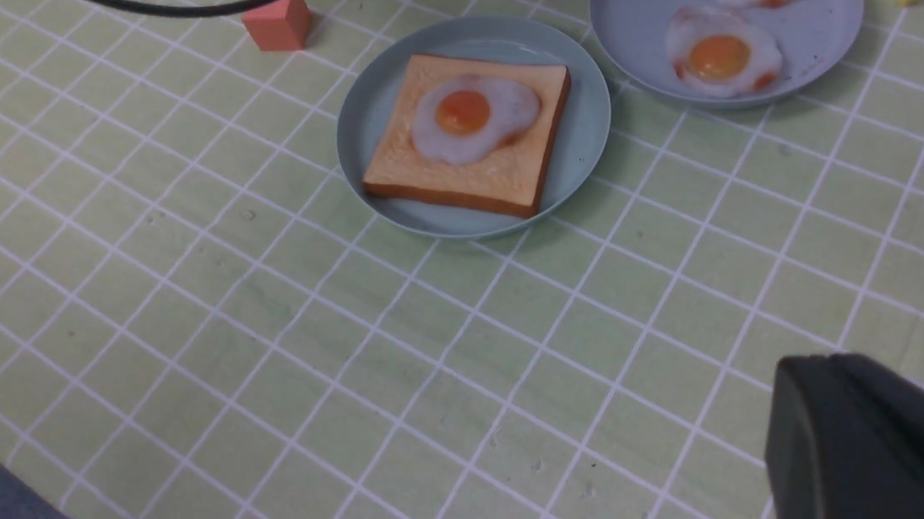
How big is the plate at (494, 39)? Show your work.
Physical size ≈ 18.5 cm
Edge pixels: (337, 127), (609, 127)
Size in the image = 609 - 337 = 272 px
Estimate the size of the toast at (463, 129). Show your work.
Physical size ≈ 11.4 cm
Edge pixels: (390, 119), (553, 143)
Size in the image = √((553 - 390)² + (143 - 119)²) = 165 px
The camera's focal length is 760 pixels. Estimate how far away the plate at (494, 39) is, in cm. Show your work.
Distance from the camera = focal length · physical size / size in the image = 760 · 18.5 / 272 = 51.7 cm
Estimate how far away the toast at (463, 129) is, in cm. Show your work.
Distance from the camera = focal length · physical size / size in the image = 760 · 11.4 / 165 = 52.5 cm
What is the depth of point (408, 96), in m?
0.53
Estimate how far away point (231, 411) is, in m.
0.45
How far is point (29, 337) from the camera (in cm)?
49.0
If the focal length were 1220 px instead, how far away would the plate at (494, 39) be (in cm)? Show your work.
Distance from the camera = focal length · physical size / size in the image = 1220 · 18.5 / 272 = 83.0 cm
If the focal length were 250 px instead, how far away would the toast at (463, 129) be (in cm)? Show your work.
Distance from the camera = focal length · physical size / size in the image = 250 · 11.4 / 165 = 17.3 cm
